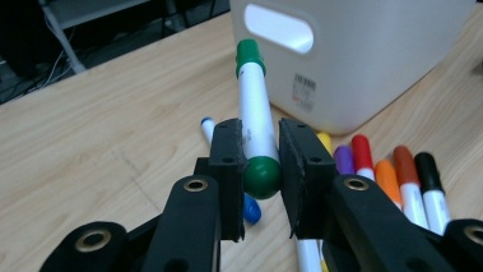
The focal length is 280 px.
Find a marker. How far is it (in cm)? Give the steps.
Pixel: (437, 213)
Edges: (423, 195), (443, 190)
Span in the image = √((443 − 423)² + (195 − 190)²) = 21 px
True span ≈ 1.6 cm
Distance = focal length × true span / span in the image = 280 × 1.6 / 21 = 21.3 cm
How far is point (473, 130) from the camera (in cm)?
28.0
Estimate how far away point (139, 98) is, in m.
0.356
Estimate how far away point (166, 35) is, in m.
2.074
